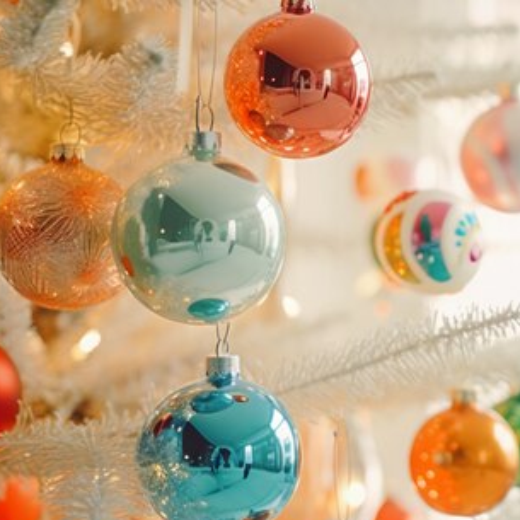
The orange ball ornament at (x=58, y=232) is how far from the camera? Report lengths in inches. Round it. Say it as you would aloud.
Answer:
thirty-one inches
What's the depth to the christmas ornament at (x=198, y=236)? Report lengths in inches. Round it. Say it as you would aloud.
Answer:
twenty-nine inches
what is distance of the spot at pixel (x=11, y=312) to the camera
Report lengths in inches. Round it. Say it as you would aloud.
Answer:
thirty-five inches
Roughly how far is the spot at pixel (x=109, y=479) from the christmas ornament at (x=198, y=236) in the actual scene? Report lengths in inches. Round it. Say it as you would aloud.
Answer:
four inches
